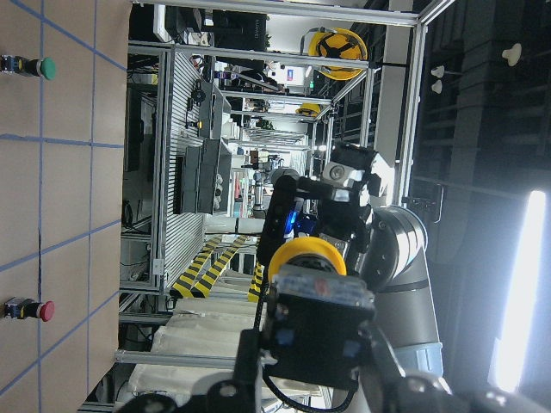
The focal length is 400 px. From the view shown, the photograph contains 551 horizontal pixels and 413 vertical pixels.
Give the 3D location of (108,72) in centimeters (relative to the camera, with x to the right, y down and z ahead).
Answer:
(-47.9, -38.3, 112.7)

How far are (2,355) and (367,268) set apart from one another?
2.501ft

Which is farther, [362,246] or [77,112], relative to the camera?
[77,112]

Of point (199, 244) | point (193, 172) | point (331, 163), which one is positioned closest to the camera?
point (331, 163)

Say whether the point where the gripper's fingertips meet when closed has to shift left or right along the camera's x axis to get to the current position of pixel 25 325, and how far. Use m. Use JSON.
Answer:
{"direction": "left", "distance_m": 0.530}

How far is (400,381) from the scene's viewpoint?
114 mm

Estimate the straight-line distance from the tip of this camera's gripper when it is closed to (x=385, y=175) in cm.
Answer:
13.6

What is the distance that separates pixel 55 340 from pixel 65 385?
15.7 cm

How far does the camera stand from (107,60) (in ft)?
3.658

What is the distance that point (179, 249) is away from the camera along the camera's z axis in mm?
2229

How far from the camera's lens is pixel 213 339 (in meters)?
2.438

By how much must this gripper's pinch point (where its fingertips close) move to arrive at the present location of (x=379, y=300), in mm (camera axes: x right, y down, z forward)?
(93, 39, 255)

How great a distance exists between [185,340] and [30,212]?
179.8 centimetres

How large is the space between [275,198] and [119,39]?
107.0cm

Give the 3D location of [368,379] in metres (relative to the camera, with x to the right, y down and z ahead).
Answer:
(0.031, 0.058, 0.134)

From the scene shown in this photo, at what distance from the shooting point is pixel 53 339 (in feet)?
3.070

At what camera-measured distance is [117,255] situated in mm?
1306

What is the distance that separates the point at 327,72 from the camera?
6.286ft

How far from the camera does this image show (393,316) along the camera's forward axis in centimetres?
41.2

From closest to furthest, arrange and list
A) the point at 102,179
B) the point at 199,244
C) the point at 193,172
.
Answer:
the point at 102,179 → the point at 193,172 → the point at 199,244

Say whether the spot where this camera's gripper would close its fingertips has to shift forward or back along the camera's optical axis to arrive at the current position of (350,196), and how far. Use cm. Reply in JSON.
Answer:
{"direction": "forward", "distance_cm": 8.8}

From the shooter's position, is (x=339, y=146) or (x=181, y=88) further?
(x=181, y=88)

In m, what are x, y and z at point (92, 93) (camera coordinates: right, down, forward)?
(-0.483, -0.299, 1.040)

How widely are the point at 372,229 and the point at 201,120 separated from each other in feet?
7.341

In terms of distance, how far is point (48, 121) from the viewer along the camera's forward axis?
0.846 meters

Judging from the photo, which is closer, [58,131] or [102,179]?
[58,131]

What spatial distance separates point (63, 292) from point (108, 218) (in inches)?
12.03
